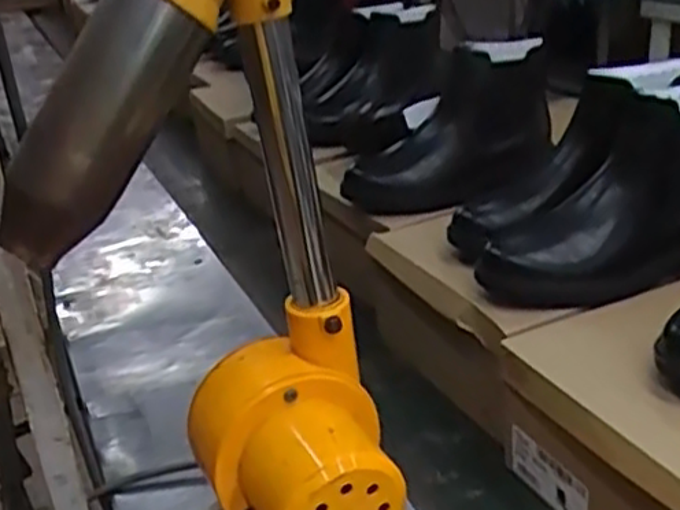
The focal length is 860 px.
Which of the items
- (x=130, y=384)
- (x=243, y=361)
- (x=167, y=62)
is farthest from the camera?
(x=130, y=384)

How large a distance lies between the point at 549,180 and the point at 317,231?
1.194 ft

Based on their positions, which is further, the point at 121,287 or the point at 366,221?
the point at 121,287

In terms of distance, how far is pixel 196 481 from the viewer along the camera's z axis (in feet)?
2.518

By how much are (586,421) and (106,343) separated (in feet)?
2.018

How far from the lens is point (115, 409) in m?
0.919

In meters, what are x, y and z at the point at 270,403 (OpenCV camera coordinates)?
(-0.047, 0.100, 0.577)

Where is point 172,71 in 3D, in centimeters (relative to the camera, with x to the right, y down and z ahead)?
(-9.3, -10.2, 47.5)

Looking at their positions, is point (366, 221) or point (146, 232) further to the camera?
point (146, 232)

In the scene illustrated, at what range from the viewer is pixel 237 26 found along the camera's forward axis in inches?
19.54

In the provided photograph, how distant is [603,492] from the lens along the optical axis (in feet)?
2.192

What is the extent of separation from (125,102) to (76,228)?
0.077 metres

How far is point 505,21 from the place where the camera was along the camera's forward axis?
2751mm

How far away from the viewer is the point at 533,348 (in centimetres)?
72.7

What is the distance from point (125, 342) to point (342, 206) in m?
0.310

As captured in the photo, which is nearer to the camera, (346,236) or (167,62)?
(167,62)

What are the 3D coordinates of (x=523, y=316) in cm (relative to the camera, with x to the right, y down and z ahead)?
(16.3, 5.4, 76.5)

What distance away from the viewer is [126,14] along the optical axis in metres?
0.484

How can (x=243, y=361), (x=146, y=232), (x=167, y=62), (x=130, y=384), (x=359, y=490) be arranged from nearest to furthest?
(x=167, y=62) < (x=359, y=490) < (x=243, y=361) < (x=130, y=384) < (x=146, y=232)

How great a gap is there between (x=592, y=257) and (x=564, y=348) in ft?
0.351

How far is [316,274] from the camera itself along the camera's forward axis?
618 millimetres

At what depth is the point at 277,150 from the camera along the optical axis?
54.5cm

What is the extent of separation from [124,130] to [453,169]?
0.616 meters
